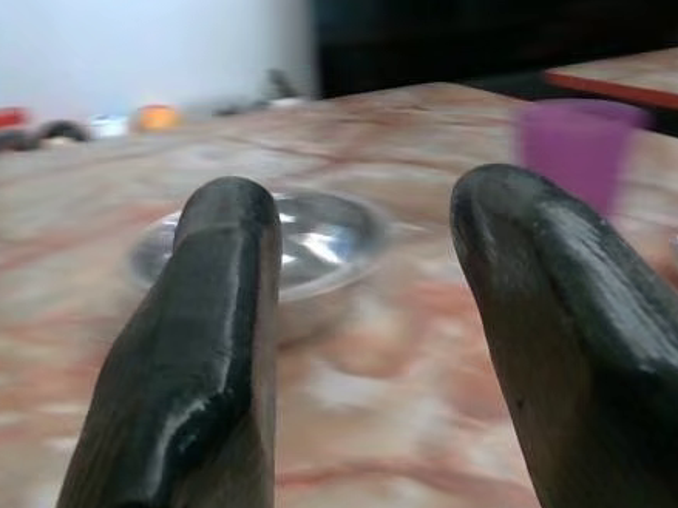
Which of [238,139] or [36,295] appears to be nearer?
[36,295]

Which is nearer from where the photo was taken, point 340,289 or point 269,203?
point 269,203

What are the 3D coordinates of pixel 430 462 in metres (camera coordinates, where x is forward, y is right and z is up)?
(0.241, 0.034, -0.079)

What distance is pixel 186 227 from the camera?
0.08 m

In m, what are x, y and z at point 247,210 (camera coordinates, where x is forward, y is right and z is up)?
(0.086, -0.013, 0.006)

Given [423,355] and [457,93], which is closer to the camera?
[423,355]

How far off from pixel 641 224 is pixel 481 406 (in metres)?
0.22

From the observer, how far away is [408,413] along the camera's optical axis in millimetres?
268

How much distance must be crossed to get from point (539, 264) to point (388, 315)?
0.880 ft

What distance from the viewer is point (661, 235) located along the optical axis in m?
0.40

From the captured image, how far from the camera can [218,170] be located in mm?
642

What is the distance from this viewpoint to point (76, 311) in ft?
1.25

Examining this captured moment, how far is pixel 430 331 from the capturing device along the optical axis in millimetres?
323

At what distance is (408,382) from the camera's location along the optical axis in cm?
28.7

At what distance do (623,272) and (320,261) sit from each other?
0.30 m

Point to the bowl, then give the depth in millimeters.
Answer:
(334,238), 365 millimeters

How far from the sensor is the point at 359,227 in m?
0.36

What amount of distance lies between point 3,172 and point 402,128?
1.635 ft
